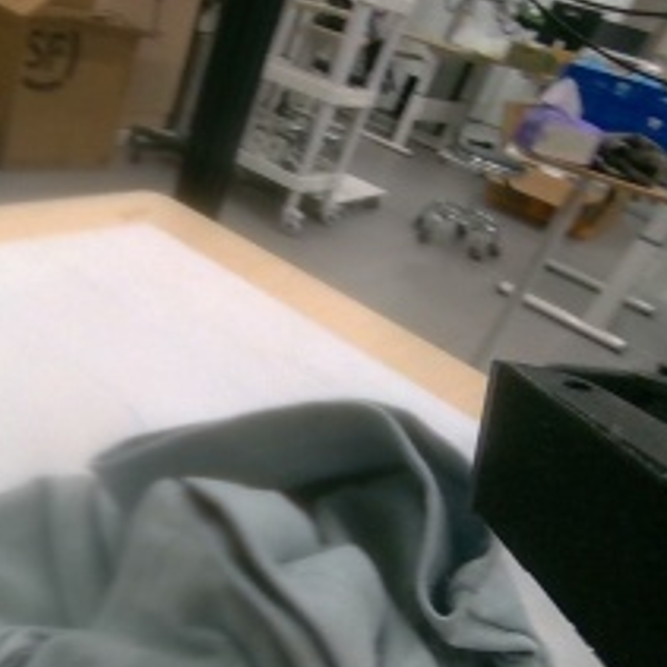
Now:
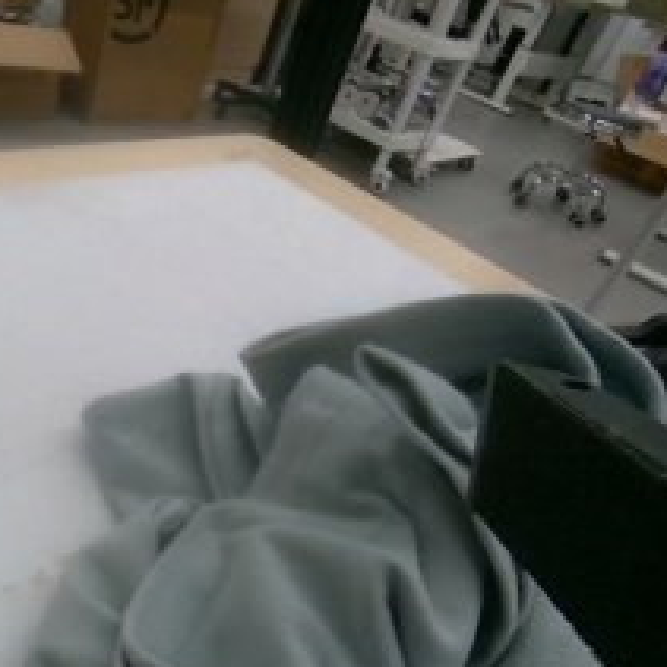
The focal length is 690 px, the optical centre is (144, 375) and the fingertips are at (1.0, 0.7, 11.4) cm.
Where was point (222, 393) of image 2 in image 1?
[79, 500]
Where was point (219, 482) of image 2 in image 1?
[75, 599]
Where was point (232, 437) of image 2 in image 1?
[87, 550]
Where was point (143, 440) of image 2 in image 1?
out of view
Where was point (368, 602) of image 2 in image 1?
out of view
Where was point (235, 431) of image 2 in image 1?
[90, 543]
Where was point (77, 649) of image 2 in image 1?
out of view
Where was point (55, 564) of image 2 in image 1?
out of view
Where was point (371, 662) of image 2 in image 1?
out of view
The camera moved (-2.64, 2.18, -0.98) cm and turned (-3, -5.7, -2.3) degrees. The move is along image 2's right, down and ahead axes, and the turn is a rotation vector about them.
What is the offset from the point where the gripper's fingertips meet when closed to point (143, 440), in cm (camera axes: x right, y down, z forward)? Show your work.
In image 1: out of view, so can't triangulate
Estimated depth: about 25.3 cm
Right of the camera = (x - centre x) * depth / focal length = (143 - 144) * 25.3 / 690 = 0.0 cm
Down from the camera = (y - centre y) * depth / focal length = (440 - 375) * 25.3 / 690 = 2.4 cm
Offset = (right, down, depth) - fingertips = (0.0, 2.4, 25.3) - (1.0, 0.7, 11.4) = (-1.0, 1.7, 13.9) cm
Between the fingers? no
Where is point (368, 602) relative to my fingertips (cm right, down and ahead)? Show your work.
In image 1: out of view, so can't triangulate
Estimated depth: about 14.0 cm
Right of the camera = (x - centre x) * depth / focal length = (368 - 144) * 14.0 / 690 = 4.5 cm
Down from the camera = (y - centre y) * depth / focal length = (602 - 375) * 14.0 / 690 = 4.6 cm
Offset = (right, down, depth) - fingertips = (4.5, 4.6, 14.0) - (1.0, 0.7, 11.4) = (3.5, 3.9, 2.6) cm
Between the fingers? no
